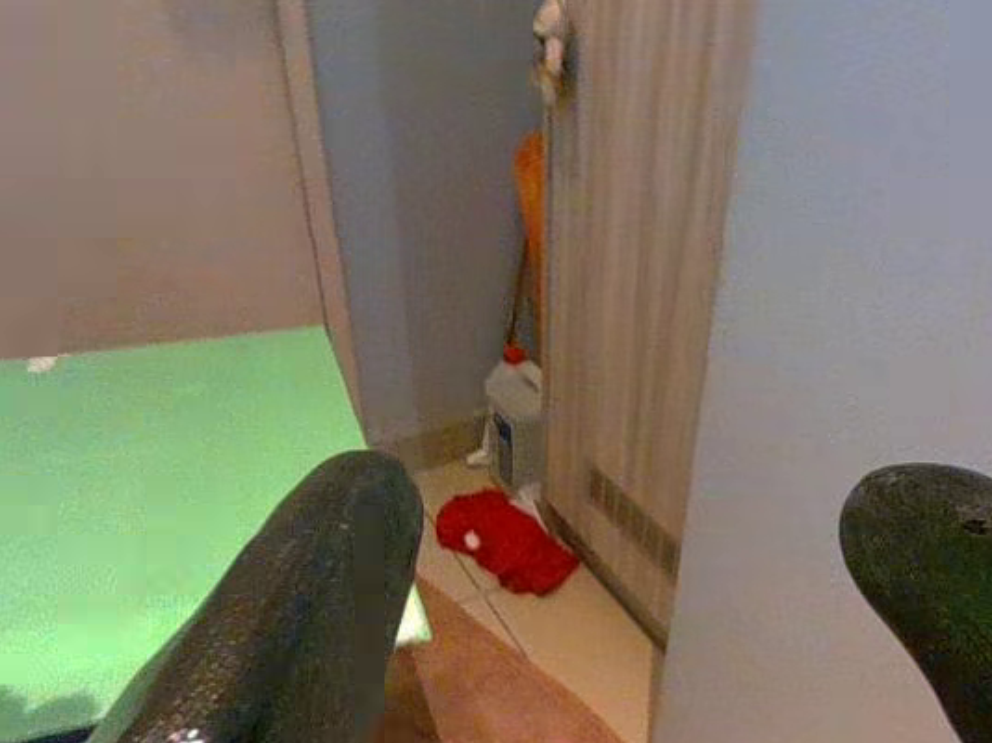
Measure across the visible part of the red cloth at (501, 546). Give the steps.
Physical span ≈ 11.0 cm
Endpoints: (485, 567), (527, 515)
Span in pixels = √((527 − 485)² + (567 − 515)²) = 67 px
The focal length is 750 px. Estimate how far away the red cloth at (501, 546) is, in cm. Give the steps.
Depth = focal length × physical span / span in pixels = 750 × 11.0 / 67 = 123.1 cm
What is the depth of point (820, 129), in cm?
42.2
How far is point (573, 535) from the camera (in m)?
1.163
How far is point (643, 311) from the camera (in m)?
0.872
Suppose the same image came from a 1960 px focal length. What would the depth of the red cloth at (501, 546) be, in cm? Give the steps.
Depth = focal length × physical span / span in pixels = 1960 × 11.0 / 67 = 321.8 cm
